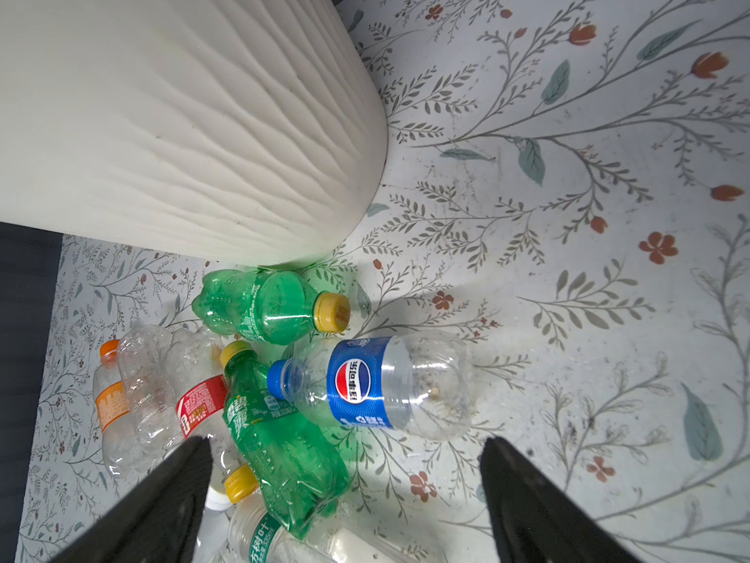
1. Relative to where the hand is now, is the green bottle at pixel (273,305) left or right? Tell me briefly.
Compared with the jaws, the green bottle at pixel (273,305) is off to the left.
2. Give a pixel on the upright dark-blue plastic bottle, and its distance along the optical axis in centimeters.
I can't spot any upright dark-blue plastic bottle.
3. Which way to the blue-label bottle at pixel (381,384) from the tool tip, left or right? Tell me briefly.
Measured against the claw, the blue-label bottle at pixel (381,384) lies right.
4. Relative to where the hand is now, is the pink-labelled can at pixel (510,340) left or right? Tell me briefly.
I'd need a view that shows the pink-labelled can, and this one doesn't.
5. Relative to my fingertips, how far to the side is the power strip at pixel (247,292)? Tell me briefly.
This photo doesn't show any power strip.
